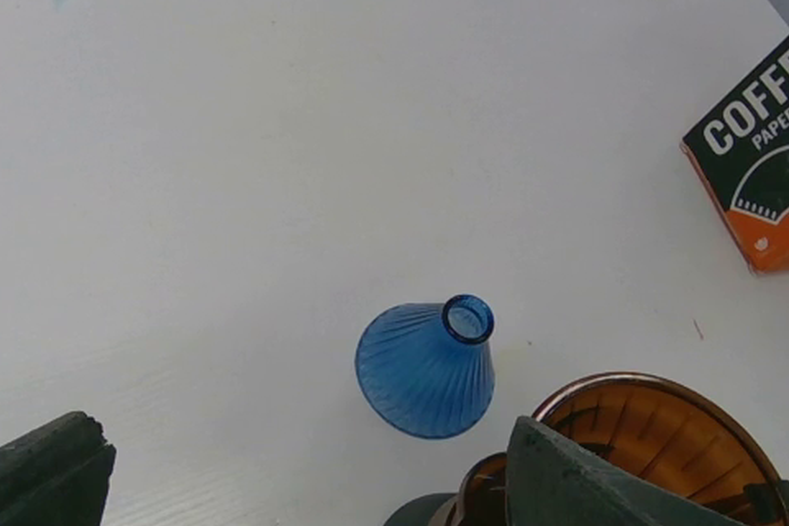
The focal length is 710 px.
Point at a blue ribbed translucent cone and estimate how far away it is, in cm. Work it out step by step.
Position in the image: (425, 372)
Endpoints: (356, 369), (491, 365)
Span in pixels = sqrt((491 - 356)^2 + (369 - 365)^2) = 135 px
True span ≈ 8.4 cm
Distance = focal length * true span / span in pixels = 710 * 8.4 / 135 = 44.2 cm
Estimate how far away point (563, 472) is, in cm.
11.1
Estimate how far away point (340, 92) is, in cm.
55.1
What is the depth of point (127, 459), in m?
0.41
